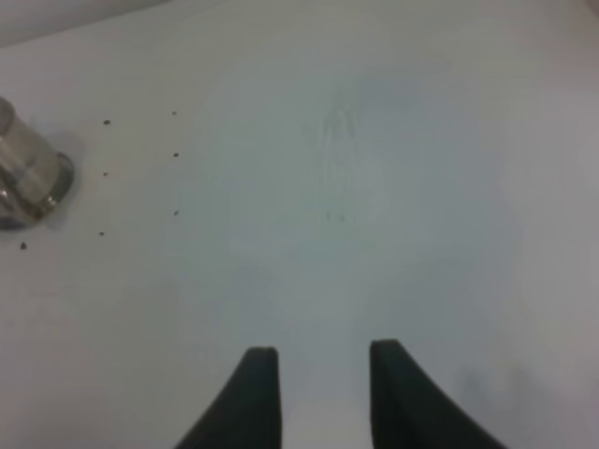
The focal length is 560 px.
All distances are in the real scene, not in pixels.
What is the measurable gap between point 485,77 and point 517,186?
13.3cm

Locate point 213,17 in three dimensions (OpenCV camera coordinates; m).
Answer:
(-0.098, -0.246, 0.664)

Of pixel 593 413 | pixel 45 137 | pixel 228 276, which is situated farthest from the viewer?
pixel 45 137

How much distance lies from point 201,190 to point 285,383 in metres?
0.200

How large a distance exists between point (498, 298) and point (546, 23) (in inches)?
12.27

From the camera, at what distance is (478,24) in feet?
1.873

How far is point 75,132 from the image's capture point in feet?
1.914

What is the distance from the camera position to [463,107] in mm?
507

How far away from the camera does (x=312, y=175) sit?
49.3 cm

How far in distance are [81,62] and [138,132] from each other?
157mm

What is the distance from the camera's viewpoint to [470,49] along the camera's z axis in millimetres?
551

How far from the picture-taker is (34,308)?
46.6 cm

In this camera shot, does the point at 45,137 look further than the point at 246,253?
Yes

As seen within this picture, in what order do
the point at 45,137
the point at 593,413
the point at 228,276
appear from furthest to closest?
the point at 45,137 → the point at 228,276 → the point at 593,413

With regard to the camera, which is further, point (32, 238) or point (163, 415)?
point (32, 238)

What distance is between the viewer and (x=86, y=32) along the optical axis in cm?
69.2

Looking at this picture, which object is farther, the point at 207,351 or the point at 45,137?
the point at 45,137

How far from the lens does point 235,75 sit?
0.594 m

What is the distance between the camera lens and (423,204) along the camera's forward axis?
1.484 feet

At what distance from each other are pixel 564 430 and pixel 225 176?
32.9 cm

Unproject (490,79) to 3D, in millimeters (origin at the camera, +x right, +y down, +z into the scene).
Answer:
(177, -136, 521)

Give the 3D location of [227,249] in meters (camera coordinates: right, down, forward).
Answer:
(-0.057, 0.017, 0.462)

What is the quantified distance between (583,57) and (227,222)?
0.353 m
